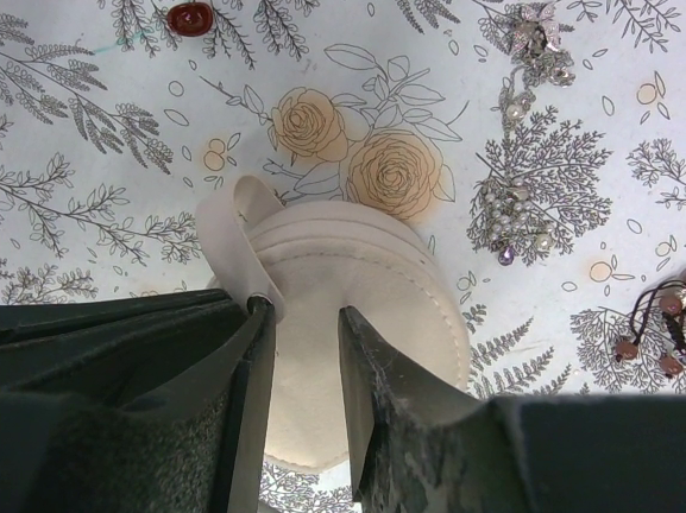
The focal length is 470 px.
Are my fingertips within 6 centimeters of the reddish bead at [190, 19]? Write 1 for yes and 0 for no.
0

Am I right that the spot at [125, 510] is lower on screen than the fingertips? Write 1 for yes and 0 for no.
1

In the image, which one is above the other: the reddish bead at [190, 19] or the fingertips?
the reddish bead at [190, 19]

